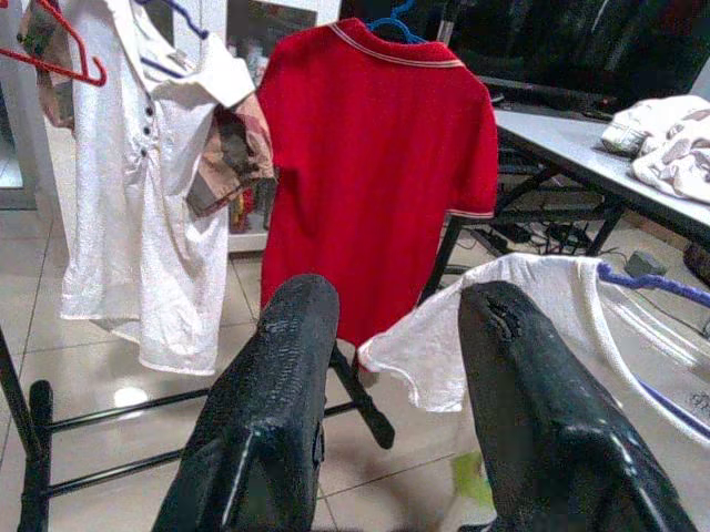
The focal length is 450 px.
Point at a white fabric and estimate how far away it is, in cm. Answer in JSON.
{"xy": [146, 272], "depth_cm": 68.0}
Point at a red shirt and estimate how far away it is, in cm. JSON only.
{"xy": [383, 126], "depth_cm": 74.7}
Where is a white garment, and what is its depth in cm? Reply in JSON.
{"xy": [419, 349], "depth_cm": 53.9}
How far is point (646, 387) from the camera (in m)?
0.36
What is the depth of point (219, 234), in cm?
65.9
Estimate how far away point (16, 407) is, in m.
0.73
